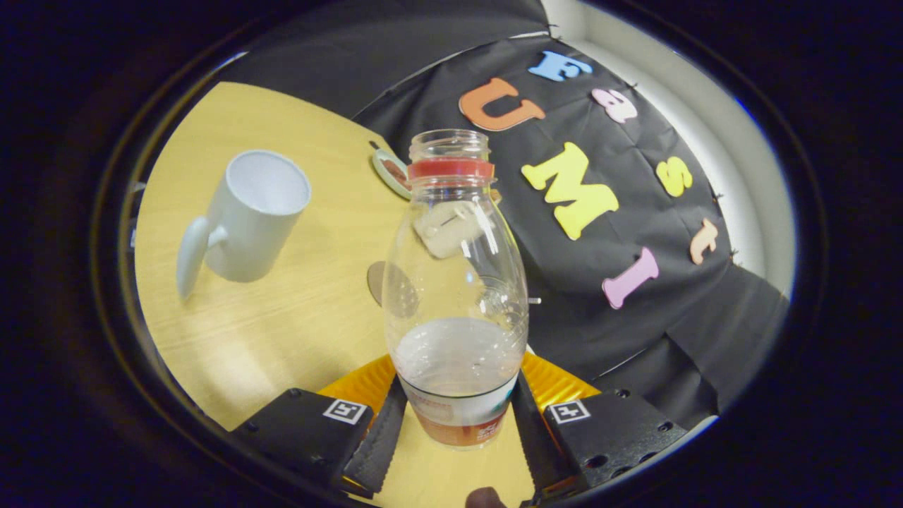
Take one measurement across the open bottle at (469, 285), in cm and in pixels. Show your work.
Real span ≈ 6.1 cm
Edges: (382, 297), (525, 279)
Apparent span = √((525 − 382)² + (297 − 279)²) = 144 px
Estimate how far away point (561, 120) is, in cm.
71.1
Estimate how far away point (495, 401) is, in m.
0.092
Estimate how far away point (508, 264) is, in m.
0.088
